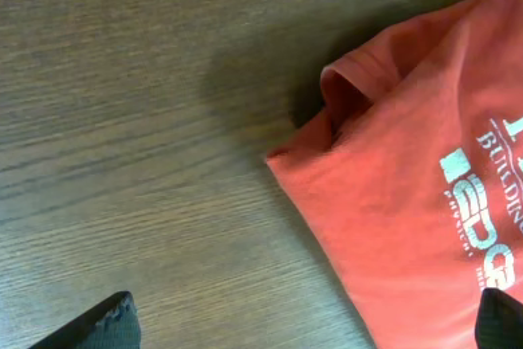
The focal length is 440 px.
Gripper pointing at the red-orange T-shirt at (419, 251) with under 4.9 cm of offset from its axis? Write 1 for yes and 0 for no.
0
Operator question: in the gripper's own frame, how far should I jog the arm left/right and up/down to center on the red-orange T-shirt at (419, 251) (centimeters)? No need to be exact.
5 cm to the right, 6 cm down
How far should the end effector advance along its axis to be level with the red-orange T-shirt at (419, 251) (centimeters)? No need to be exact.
10 cm
